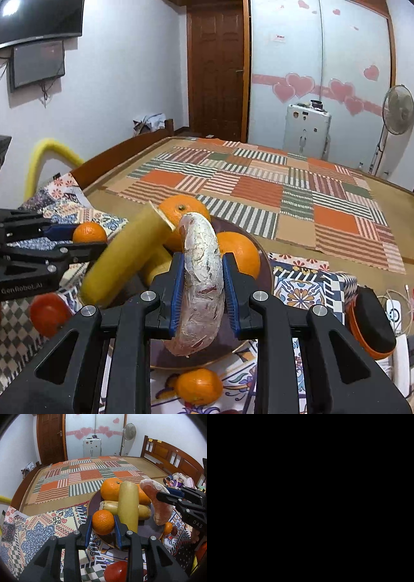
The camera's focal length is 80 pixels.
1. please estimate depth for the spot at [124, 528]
Approximately 3.4in
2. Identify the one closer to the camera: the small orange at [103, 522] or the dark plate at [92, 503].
The small orange
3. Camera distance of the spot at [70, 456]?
Approximately 64.3in
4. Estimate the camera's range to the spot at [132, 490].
Approximately 4.9in
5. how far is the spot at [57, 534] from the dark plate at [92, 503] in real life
Approximately 4.5in
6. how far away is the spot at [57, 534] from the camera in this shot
Approximately 5.7in
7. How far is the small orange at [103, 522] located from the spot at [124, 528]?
Approximately 1.1in
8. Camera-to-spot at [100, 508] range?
Approximately 6.7in
